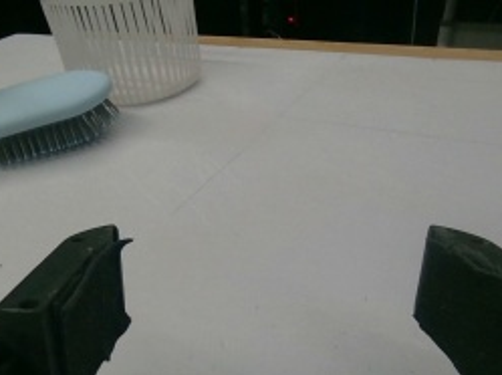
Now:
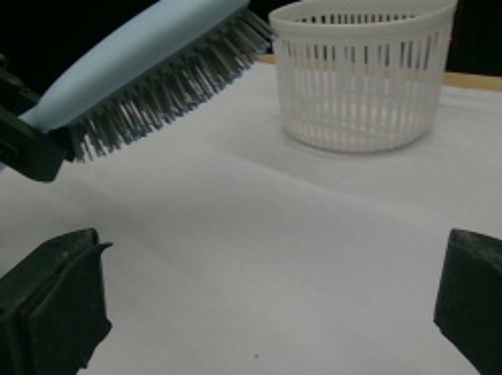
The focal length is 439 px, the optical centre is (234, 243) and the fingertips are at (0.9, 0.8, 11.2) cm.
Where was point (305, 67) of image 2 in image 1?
[78, 37]
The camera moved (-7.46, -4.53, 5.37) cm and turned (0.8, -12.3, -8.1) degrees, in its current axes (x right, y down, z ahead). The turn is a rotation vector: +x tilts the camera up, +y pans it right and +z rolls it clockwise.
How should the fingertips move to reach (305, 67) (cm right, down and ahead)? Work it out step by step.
Same point in image 1: (78, 37)
Lens distortion: small
Without the rotation = (78, 37) rotated by (-0.8, 12.3, 8.1) degrees = (206, 41)
Disparity in x = 206 - 305 = -99 px
Pixels from centre = 206 - 234 = -28 px
Depth = (focal length × move right - pixels from centre × move ahead) / disparity = (439 × (-7.46) - (-28) × 5.37) / (-99) = (-3274.94 - (-150.36)) / (-99) = -3124.58 / (-99) = 31.6 cm
Right of the camera = (x - centre x) × depth / focal length = (305 - 234) × 31.6 / 439 = 5.1 cm
Down from the camera = (y - centre y) × depth / focal length = (67 - 243) × 31.6 / 439 = -12.7 cm
Offset = (right, down, depth) - fingertips = (5.1, -12.7, 31.6) - (0.9, 0.8, 11.2) = (4.2, -13.5, 20.4) cm
Between the fingers? no
